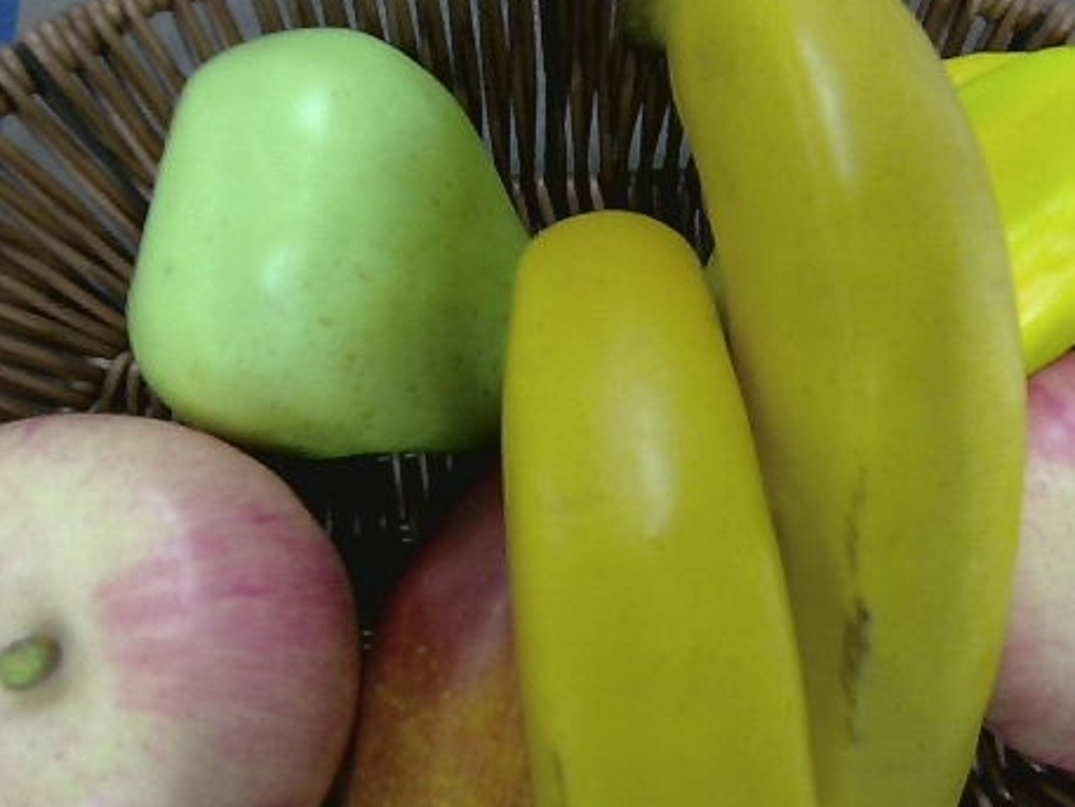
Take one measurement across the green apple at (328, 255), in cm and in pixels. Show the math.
True size ≈ 7.3 cm
Edge pixels: (298, 452), (364, 33)
Size in pixels = sqrt((364 - 298)^2 + (452 - 33)^2) = 424 px
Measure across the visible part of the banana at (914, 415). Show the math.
True size ≈ 3.8 cm
Edge pixels: (759, 450), (1023, 392)
Size in pixels = sqrt((1023 - 759)^2 + (450 - 392)^2) = 270 px
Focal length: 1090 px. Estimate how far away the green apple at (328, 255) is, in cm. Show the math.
Depth = focal length * true size / size in pixels = 1090 * 7.3 / 424 = 18.8 cm
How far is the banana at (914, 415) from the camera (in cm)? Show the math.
Depth = focal length * true size / size in pixels = 1090 * 3.8 / 270 = 15.3 cm
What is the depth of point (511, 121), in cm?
24.0
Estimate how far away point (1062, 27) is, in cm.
23.1
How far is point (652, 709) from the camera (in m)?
0.137
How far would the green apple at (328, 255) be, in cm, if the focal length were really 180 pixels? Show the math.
Depth = focal length * true size / size in pixels = 180 * 7.3 / 424 = 3.1 cm
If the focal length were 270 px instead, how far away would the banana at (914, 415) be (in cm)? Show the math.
Depth = focal length * true size / size in pixels = 270 * 3.8 / 270 = 3.8 cm
